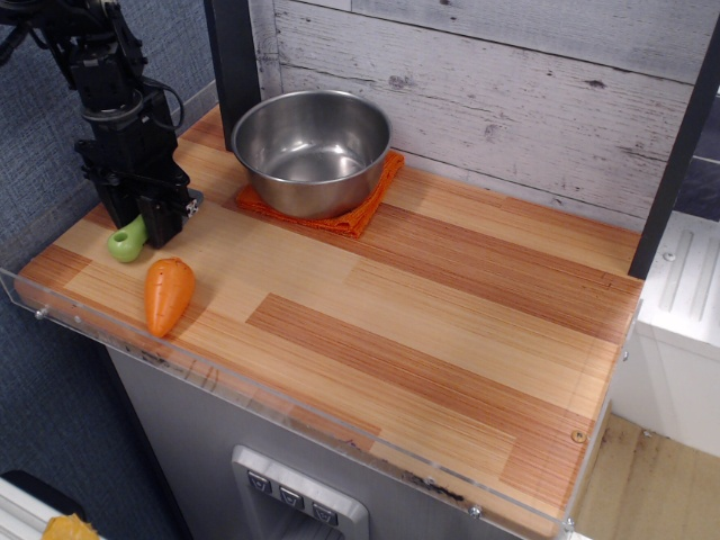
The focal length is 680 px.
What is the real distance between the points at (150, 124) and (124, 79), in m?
0.04
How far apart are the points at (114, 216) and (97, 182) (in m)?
0.03
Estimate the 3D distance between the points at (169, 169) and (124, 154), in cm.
3.0
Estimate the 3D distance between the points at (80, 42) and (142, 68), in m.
0.04
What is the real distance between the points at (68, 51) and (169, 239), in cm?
14.3
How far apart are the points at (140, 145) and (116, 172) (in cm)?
2.6
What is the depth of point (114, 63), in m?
0.41
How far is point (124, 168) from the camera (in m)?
0.46
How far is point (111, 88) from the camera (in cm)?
42.3
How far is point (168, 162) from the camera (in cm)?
46.8
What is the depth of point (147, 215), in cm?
47.7
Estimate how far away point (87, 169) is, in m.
0.50
